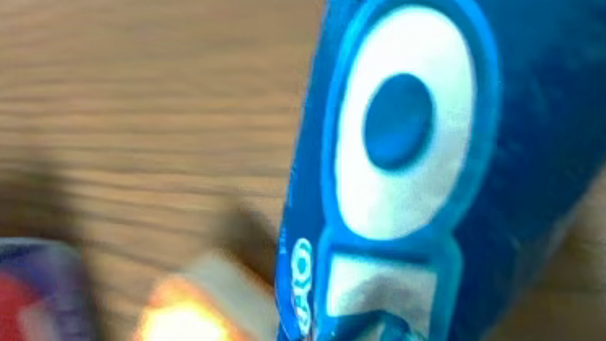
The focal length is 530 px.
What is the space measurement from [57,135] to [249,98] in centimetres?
9.7

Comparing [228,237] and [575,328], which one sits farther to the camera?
[228,237]

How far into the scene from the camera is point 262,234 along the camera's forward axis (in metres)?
0.168

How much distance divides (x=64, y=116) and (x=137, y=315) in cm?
8.3

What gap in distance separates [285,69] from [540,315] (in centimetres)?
9.4

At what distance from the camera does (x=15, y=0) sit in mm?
211

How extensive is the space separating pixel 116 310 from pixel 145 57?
0.345 feet

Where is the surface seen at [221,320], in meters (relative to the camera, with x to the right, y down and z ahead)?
(-0.023, 0.044, 0.154)

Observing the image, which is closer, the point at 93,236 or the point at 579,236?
the point at 579,236

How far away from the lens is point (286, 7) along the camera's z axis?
0.482ft

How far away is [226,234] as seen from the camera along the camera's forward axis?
177 mm

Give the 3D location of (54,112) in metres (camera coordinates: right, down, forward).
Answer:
(-0.097, -0.022, 0.213)

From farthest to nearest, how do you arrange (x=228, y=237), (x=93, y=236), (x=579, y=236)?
(x=93, y=236) > (x=228, y=237) > (x=579, y=236)

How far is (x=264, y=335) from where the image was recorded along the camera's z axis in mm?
156

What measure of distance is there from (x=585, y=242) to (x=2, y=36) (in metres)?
0.223

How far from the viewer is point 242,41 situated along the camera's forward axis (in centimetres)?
15.7

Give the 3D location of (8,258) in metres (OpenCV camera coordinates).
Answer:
(-0.114, 0.035, 0.211)

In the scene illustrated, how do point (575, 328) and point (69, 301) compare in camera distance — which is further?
point (69, 301)

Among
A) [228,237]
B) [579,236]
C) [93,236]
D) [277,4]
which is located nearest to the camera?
[579,236]

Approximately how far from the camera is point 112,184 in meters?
0.202

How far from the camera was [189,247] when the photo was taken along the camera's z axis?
7.38 inches

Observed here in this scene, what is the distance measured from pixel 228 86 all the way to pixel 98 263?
0.337 ft

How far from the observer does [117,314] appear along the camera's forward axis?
218 millimetres
